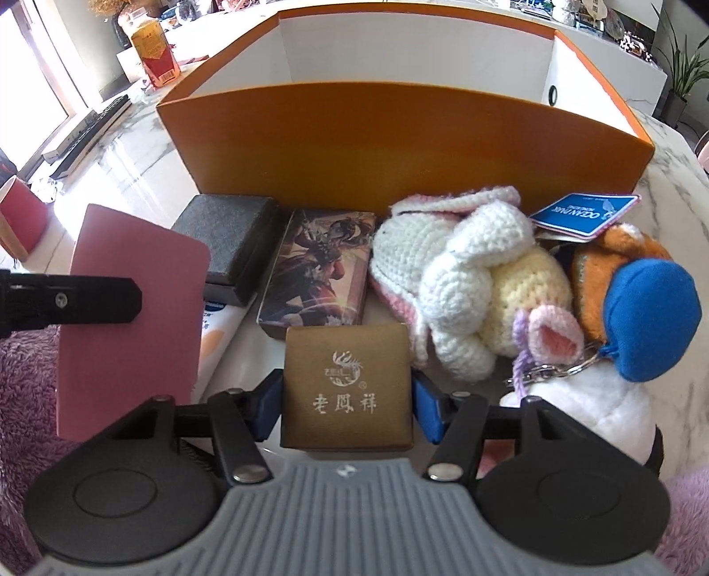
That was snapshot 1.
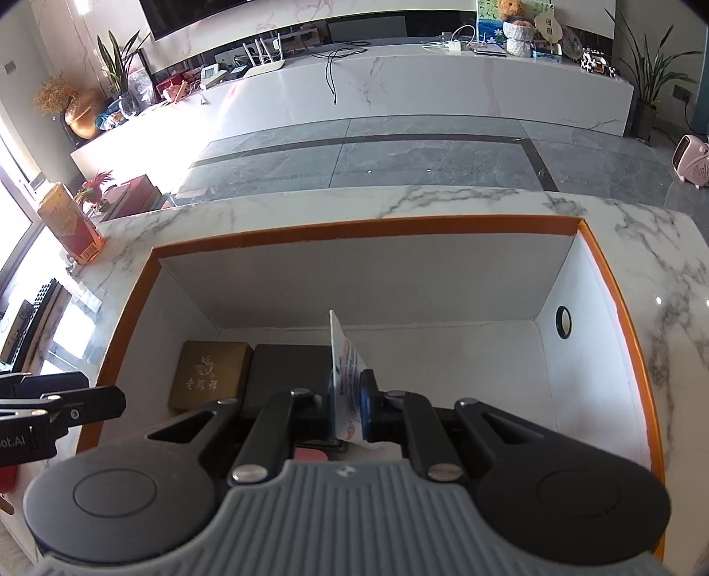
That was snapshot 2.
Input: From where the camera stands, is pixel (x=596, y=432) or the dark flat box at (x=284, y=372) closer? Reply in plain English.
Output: Pixel (x=596, y=432).
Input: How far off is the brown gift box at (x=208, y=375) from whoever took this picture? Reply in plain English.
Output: About 22.2 centimeters.
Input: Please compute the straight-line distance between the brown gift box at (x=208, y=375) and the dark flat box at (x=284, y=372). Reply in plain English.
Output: My estimate is 5.7 centimeters.
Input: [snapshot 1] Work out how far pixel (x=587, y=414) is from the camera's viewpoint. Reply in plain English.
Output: I'd say 10.4 centimeters.
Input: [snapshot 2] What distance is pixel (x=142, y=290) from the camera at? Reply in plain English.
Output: It's roughly 20.0 centimeters from the lens.
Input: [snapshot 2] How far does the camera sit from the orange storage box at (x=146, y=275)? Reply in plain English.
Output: Depth: 20.5 centimeters.
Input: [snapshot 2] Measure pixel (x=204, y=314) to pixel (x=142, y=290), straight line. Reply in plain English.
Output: Somewhere around 7.8 centimeters.
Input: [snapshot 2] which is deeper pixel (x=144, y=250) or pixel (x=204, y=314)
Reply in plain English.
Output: Pixel (x=144, y=250), it's more distant.
